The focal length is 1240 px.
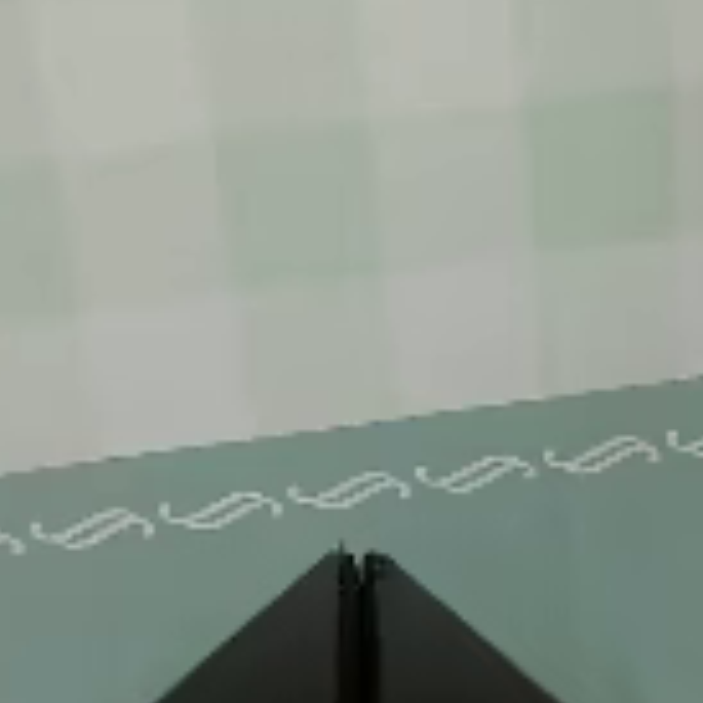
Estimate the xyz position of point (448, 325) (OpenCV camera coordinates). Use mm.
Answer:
(26, -7, 329)

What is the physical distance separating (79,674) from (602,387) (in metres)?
0.166

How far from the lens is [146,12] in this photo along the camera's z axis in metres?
0.306

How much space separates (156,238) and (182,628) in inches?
4.29

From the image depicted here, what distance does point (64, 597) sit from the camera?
33.8 centimetres

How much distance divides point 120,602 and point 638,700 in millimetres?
153

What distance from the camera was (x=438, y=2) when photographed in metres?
0.310

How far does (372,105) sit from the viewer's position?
0.314 metres

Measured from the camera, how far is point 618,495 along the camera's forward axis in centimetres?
34.3

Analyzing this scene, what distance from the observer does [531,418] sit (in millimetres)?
336

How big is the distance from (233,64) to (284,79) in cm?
1.3

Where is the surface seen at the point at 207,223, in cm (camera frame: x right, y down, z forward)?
(-3.7, -3.3, 31.9)

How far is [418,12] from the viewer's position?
310mm

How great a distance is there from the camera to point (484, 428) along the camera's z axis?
1.102 ft

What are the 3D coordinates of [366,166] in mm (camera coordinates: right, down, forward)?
(4, -47, 318)

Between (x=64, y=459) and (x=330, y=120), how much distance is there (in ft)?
0.373

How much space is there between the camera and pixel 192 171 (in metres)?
0.315
